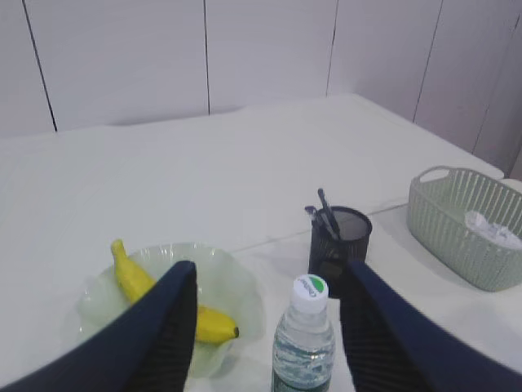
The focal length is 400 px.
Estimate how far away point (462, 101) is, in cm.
158.1
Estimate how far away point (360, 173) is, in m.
0.892
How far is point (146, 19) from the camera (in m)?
0.974
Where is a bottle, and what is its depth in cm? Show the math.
Pixel: (303, 344)
Edge pixels: (274, 332), (333, 334)
Apparent size = √((333 − 274)² + (334 − 332)²) = 59 px
Real size ≈ 5.3 cm
Depth = focal length × real size ÷ apparent size = 400 × 5.3 ÷ 59 = 35.9 cm
